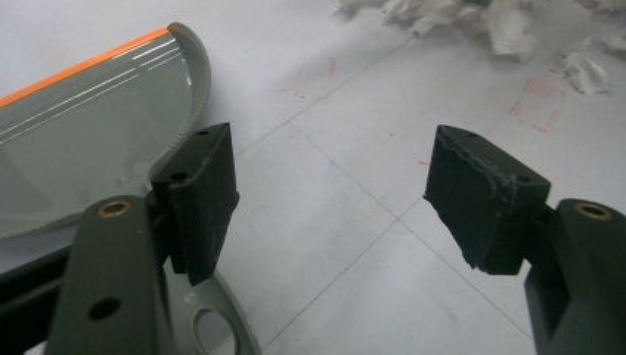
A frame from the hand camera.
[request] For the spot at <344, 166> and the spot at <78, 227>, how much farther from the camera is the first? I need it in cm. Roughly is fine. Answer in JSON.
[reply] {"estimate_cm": 12}
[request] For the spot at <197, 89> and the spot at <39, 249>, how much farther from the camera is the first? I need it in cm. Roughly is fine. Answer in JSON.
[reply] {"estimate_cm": 4}
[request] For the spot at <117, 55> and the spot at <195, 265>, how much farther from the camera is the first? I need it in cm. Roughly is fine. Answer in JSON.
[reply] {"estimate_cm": 15}
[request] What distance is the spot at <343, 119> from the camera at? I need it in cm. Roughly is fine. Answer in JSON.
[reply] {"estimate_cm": 21}
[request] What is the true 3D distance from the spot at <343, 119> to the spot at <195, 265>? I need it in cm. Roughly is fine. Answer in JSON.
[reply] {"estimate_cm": 15}
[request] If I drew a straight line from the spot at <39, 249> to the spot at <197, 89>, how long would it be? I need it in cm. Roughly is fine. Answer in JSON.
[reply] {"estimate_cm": 12}
